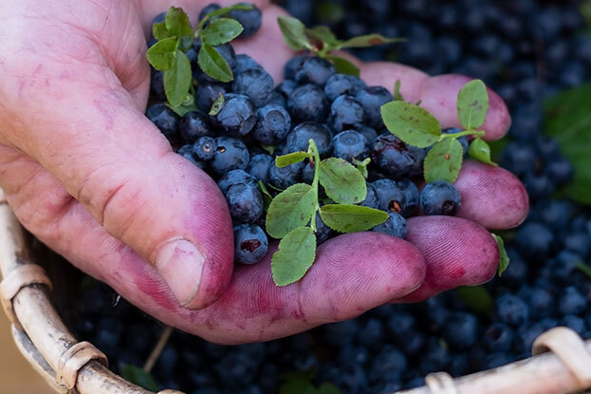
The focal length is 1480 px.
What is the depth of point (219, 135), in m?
0.40
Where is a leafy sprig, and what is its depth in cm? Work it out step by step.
Pixel: (310, 209)
Edge pixels: (273, 281), (351, 162)
Size in the image = √((351 - 273)² + (281 - 162)²) = 142 px
True size ≈ 3.6 cm
Depth = focal length · true size / size in the image = 1480 · 3.6 / 142 = 37.5 cm
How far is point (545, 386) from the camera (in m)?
0.32
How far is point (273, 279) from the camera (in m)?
0.37
